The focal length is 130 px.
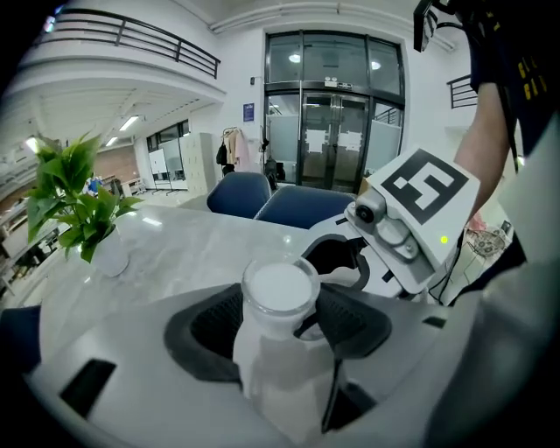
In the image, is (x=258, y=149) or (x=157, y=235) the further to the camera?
(x=258, y=149)

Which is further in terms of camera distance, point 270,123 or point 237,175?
point 270,123

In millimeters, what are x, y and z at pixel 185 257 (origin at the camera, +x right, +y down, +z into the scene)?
(-222, 87, 268)

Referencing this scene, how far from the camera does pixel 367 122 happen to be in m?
2.45

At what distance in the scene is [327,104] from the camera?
2510mm

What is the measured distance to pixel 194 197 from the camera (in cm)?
368.8

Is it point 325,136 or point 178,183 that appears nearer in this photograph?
point 325,136

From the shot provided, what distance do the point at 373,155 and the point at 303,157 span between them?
1.86 meters

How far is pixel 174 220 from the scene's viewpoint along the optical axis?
1.359ft

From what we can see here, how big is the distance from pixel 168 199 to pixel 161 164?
163.0cm

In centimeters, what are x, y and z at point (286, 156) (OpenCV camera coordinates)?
(17.7, -176.6, 336.4)

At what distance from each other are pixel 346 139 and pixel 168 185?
6.64 m

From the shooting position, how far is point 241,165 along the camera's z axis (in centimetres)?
307.9

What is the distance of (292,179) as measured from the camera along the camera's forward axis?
3655 millimetres

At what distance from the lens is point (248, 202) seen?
727 millimetres

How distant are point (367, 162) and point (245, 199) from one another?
359.3cm

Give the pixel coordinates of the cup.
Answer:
(280, 302)

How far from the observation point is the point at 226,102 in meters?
2.70
